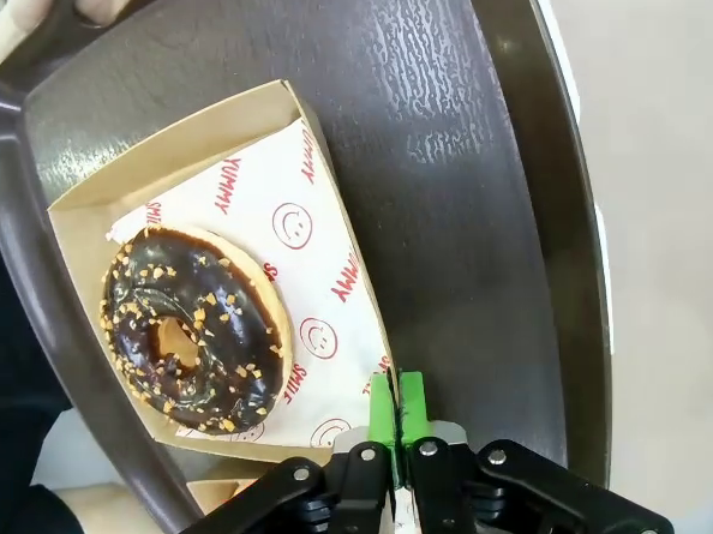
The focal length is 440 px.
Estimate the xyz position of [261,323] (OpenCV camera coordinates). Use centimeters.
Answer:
(-3.4, 2.0, 15.1)

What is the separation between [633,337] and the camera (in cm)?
39.3

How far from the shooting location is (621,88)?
0.322 metres

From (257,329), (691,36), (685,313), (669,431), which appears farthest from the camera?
(669,431)

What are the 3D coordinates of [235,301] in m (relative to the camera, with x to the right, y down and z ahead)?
(-0.043, 0.012, 0.150)

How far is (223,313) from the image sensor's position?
0.150m

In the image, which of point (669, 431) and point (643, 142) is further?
point (669, 431)

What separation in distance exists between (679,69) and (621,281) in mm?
223

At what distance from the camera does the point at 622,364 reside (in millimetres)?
404

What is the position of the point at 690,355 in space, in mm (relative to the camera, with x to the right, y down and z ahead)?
(385, 101, 389)

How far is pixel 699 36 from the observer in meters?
0.287

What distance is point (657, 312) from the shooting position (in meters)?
0.381

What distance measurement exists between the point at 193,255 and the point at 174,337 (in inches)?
1.41

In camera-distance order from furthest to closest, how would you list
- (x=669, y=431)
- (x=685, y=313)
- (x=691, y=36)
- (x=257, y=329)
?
(x=669, y=431) → (x=685, y=313) → (x=691, y=36) → (x=257, y=329)

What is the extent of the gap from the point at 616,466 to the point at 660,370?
14.8cm

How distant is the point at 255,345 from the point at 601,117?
0.355 metres

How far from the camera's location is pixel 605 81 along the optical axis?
0.322m

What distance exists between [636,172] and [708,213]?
0.341ft

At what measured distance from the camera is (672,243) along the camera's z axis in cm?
35.7

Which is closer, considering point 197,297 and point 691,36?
point 197,297

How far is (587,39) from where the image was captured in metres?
0.313

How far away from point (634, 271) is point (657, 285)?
0.035 metres

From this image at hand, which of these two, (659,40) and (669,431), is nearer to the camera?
(659,40)
